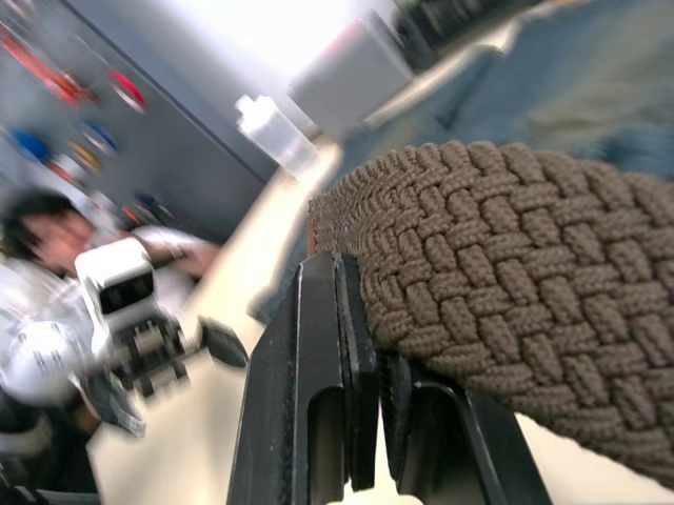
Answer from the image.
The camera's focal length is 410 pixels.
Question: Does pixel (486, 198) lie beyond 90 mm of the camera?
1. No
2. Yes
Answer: 1. No

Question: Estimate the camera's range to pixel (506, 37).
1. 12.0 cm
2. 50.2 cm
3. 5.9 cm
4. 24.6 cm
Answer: 2. 50.2 cm

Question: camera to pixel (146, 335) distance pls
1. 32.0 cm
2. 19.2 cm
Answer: 1. 32.0 cm

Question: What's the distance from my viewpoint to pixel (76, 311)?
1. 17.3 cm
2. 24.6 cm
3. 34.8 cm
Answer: 3. 34.8 cm

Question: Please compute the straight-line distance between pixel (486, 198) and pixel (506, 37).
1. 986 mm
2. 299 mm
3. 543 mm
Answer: 3. 543 mm

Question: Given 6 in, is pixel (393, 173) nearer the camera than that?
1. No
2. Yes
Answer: 2. Yes

